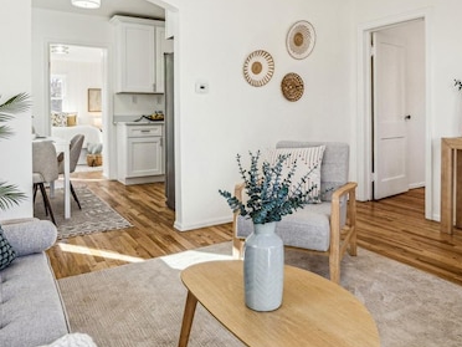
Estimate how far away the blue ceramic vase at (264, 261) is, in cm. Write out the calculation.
Edges: (264, 223), (264, 312)
Real span ≈ 31.4 cm
Span in the image = 312 − 223 = 89 px
Focal length ≈ 380 px
Distance from the camera = focal length × real span / span in the image = 380 × 31.4 / 89 = 134.1 cm
